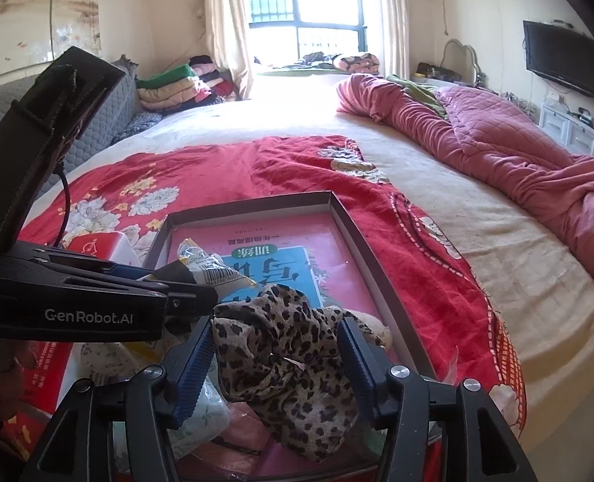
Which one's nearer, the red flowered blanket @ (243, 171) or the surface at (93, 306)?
The surface at (93, 306)
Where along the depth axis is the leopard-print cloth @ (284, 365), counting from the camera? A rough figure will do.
112 mm
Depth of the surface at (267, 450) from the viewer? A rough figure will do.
118 mm
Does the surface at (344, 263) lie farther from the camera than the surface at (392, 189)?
No
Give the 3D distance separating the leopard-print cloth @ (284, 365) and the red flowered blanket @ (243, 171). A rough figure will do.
440 mm
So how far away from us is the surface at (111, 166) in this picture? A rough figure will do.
612 mm
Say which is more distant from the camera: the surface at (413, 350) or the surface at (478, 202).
The surface at (478, 202)
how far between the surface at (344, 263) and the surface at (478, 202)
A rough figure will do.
329 mm
